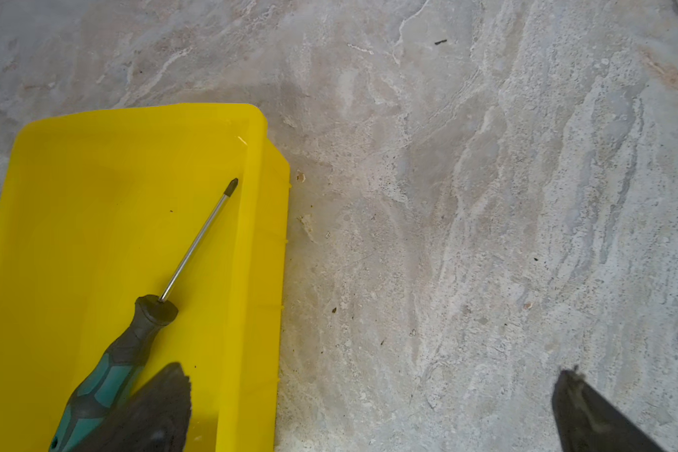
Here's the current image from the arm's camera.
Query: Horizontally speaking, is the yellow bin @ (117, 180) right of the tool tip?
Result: no
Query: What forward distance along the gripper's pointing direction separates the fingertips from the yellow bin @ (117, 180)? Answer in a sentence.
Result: Along where the gripper points, the separation between its tips and the yellow bin @ (117, 180) is 7.8 inches.
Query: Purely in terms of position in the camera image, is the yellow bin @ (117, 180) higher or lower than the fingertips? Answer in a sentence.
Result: The yellow bin @ (117, 180) is higher in the camera image.
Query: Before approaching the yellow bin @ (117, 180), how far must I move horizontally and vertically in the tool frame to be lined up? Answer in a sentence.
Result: The in-plane displacement from the gripper axis to the yellow bin @ (117, 180) amounts to 8.9 inches to the left and 1.3 inches down.
